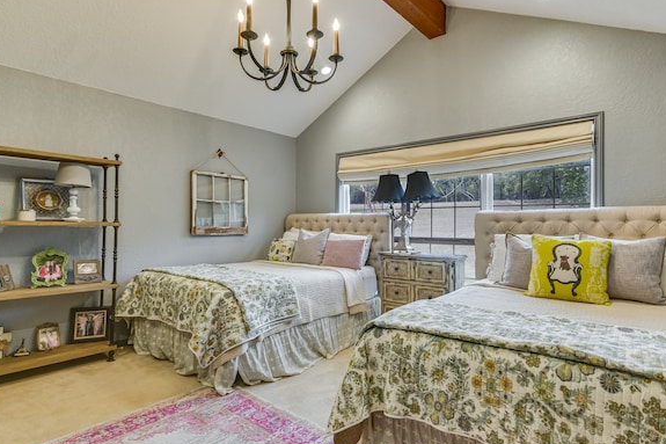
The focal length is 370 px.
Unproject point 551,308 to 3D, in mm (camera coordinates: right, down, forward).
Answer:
(1154, 458, 1955)

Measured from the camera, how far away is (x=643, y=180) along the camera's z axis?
2693 millimetres

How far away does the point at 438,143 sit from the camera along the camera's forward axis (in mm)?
3724

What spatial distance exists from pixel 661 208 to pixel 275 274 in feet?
9.30

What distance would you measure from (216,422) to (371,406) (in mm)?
1024

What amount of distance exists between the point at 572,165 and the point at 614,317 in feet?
5.77

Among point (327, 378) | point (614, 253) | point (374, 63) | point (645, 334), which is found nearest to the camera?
point (645, 334)

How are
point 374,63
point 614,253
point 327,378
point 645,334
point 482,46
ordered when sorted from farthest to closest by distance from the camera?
point 374,63 → point 482,46 → point 327,378 → point 614,253 → point 645,334

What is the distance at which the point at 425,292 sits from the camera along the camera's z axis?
129 inches

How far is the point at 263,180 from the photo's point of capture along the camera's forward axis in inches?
182

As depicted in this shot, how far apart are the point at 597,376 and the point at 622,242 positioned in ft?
5.03

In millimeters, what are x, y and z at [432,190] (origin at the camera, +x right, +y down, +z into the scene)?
(927, -290, 3466)

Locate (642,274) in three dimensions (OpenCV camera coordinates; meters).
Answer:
(1.77, 0.30, 2.11)

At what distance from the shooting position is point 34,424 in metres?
2.11

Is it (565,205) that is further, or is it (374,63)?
(374,63)

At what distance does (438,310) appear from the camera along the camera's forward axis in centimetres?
182

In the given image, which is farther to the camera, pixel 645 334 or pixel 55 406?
pixel 55 406

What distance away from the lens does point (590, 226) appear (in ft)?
8.95

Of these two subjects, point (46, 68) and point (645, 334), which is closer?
point (645, 334)

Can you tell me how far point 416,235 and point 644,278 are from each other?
214 centimetres

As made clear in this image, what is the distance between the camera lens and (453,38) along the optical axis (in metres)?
3.63

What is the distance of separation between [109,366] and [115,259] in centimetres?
86

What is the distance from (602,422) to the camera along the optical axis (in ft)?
3.75
